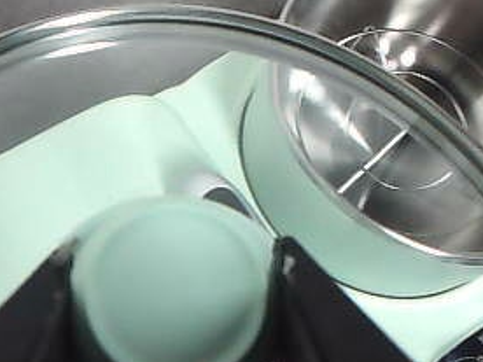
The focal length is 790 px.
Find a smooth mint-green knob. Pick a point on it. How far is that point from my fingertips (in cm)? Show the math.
Where the fingertips would meet: pixel (180, 270), depth ≈ 12.3 cm
Smooth mint-green knob: pixel (170, 271), depth ≈ 11.2 cm
Forward = object depth - fingertip depth = 11.2 - 12.3 = -1.1 cm
Right of the fingertips ≈ -0.2 cm
Down from the fingertips ≈ -0.2 cm
Straight-line distance = √(forward² + right² + down²) = √((-1.1)² + (-0.2)² + (-0.2)²) = 1.1 cm
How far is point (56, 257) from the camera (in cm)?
11.4
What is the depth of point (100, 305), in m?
0.108
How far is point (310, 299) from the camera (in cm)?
9.9
